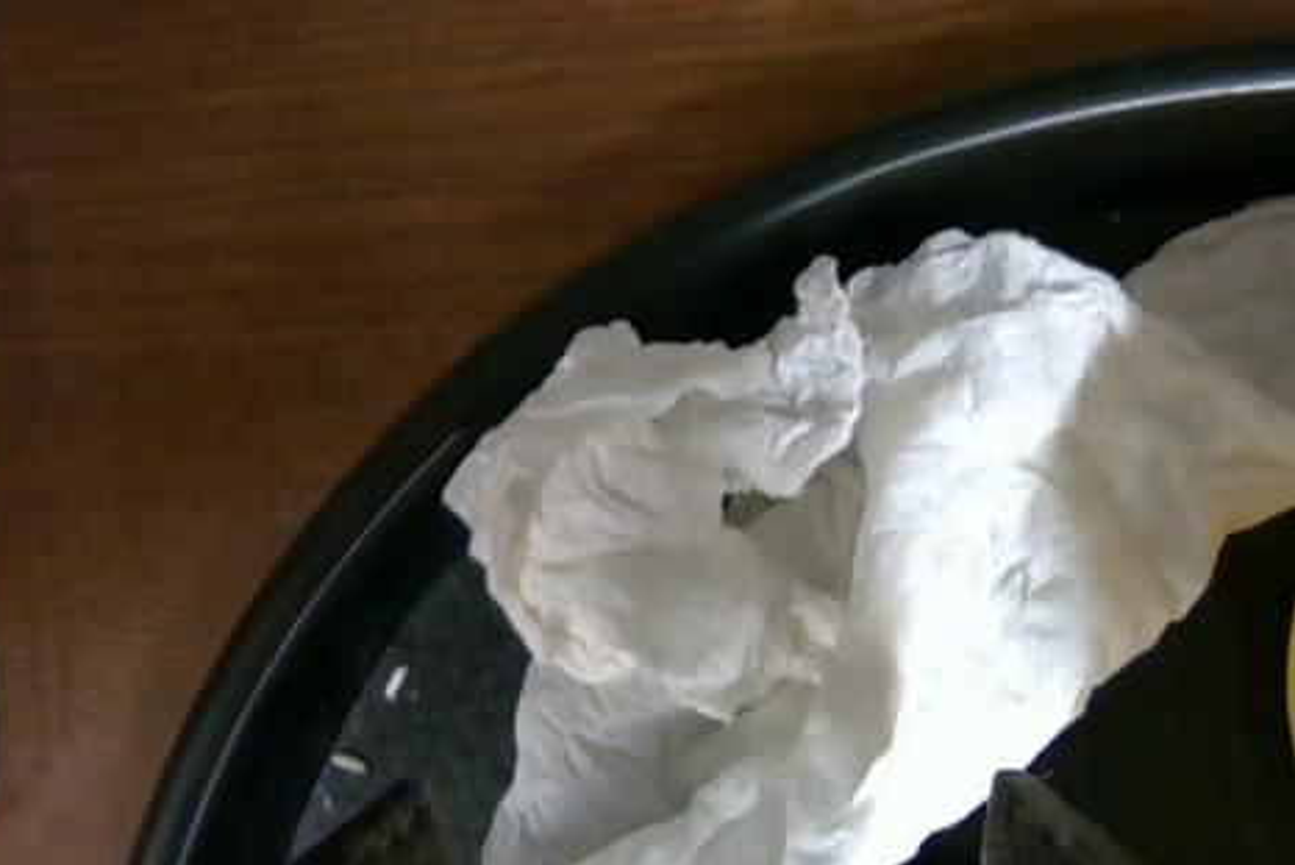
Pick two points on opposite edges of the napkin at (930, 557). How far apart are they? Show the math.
Real size ≈ 6.4 cm
Edges: (752, 343), (1069, 723)
Size in the image = √((1069 - 752)² + (723 - 343)²) = 495 px
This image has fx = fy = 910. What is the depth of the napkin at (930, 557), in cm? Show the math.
Distance from the camera = focal length × real size / size in the image = 910 × 6.4 / 495 = 11.8 cm
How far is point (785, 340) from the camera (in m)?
0.117
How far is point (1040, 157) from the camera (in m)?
0.128
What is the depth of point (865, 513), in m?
0.113
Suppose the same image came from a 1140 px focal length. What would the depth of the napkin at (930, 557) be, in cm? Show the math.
Distance from the camera = focal length × real size / size in the image = 1140 × 6.4 / 495 = 14.7 cm
